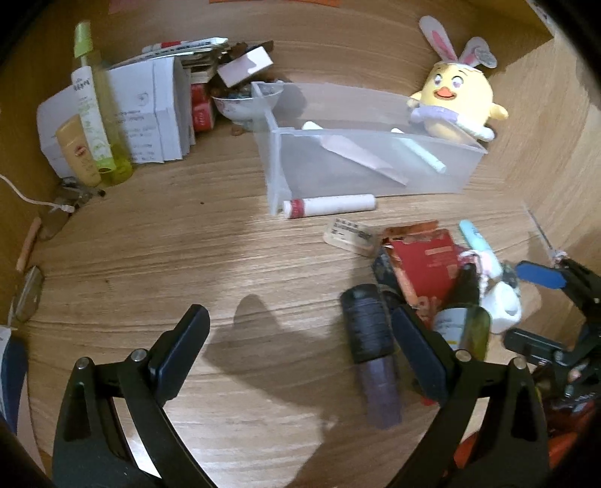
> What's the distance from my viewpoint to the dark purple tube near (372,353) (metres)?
0.110 m
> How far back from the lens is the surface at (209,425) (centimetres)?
9.4 cm
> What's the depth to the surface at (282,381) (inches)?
4.6 in
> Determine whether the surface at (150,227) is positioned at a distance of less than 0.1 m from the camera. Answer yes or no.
no
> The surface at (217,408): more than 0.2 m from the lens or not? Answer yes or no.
no
